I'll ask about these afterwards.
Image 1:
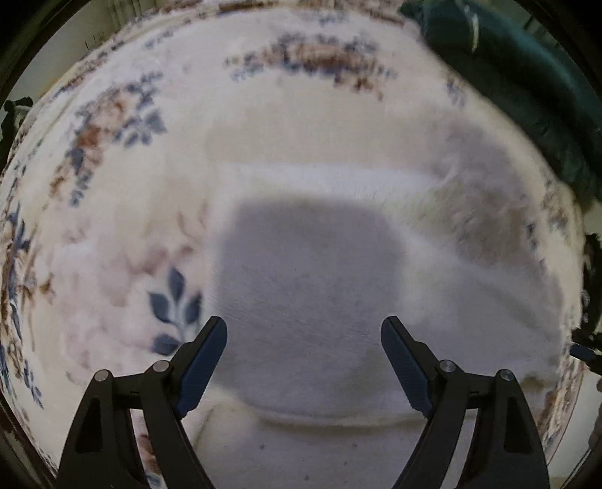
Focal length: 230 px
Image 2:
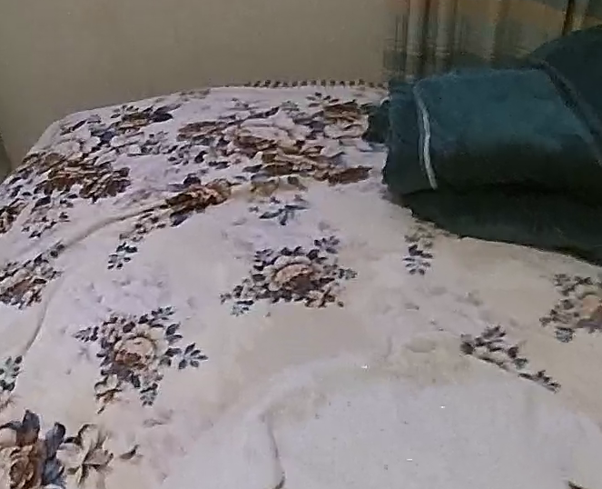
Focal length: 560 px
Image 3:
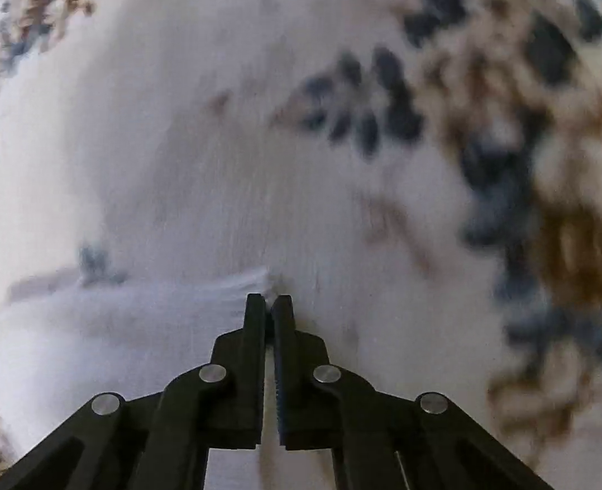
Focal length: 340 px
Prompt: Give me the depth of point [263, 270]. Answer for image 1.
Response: The depth of point [263, 270] is 15.8cm.

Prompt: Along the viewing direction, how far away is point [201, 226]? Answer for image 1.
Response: The range from the camera to point [201, 226] is 16.2cm.

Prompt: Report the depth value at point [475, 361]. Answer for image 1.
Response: The distance from the camera to point [475, 361] is 15.8cm.

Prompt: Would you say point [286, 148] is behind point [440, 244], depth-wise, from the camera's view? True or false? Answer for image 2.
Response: True.

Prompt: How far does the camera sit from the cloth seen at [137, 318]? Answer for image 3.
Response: The cloth seen at [137, 318] sits 12.7cm from the camera.

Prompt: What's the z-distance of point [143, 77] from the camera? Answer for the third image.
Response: Point [143, 77] lies at roughly 10.8cm from the camera.

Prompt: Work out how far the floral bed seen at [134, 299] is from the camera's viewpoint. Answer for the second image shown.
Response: Measured from the camera, the floral bed seen at [134, 299] is 99.5cm away.

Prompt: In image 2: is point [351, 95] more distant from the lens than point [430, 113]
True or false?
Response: True.

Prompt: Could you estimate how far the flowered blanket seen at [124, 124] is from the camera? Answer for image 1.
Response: The z-distance from the camera to the flowered blanket seen at [124, 124] is 17.4cm.

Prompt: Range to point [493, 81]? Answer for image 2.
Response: Point [493, 81] sits 117.3cm from the camera.

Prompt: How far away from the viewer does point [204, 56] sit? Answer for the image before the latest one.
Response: Measured from the camera, point [204, 56] is 185.7cm away.

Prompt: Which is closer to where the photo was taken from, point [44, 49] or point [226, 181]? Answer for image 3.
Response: Comparing how far point [44, 49] and point [226, 181] are from the camera, the nearer is point [226, 181].

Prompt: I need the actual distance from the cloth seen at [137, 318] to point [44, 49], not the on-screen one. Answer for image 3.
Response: Taking depth into account, the cloth seen at [137, 318] and point [44, 49] are 15.9cm apart.

